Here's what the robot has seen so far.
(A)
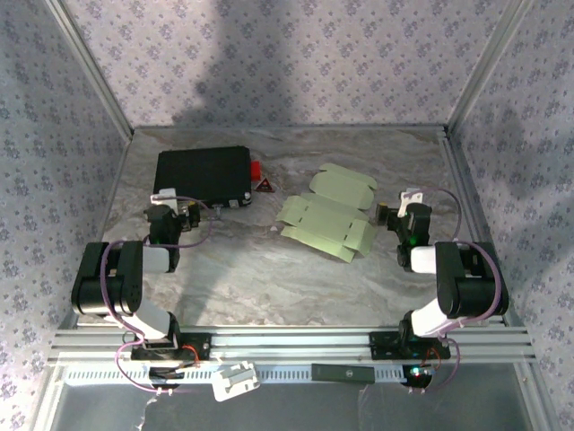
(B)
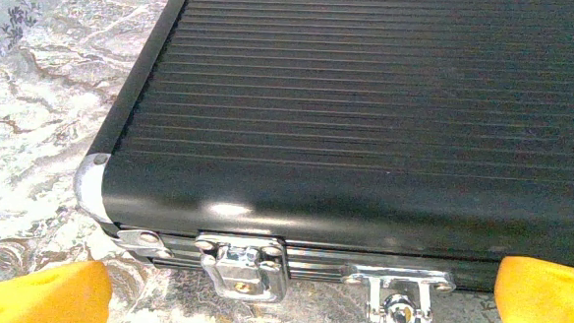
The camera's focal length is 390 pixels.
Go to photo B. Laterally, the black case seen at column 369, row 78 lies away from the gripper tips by 2 cm to the right.
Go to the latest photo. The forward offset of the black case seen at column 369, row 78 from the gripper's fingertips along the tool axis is 6 cm.
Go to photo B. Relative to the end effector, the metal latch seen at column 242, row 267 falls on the left.
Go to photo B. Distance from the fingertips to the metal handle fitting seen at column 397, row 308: 4 cm.
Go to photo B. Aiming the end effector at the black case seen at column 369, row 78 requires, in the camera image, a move up.
